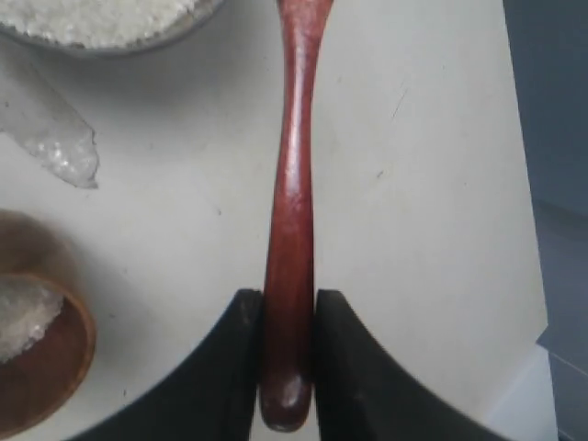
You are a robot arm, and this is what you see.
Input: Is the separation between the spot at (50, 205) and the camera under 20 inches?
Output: yes
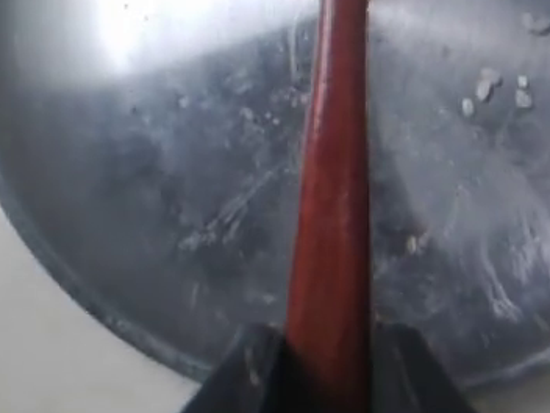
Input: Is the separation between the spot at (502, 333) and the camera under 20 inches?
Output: yes
